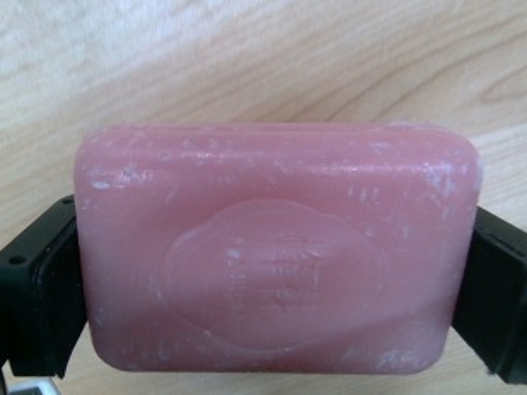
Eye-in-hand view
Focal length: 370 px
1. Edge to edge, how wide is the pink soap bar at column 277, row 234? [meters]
0.048 m.
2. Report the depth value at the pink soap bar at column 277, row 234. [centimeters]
6.5 cm.
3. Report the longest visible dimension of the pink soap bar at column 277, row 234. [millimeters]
72 mm.
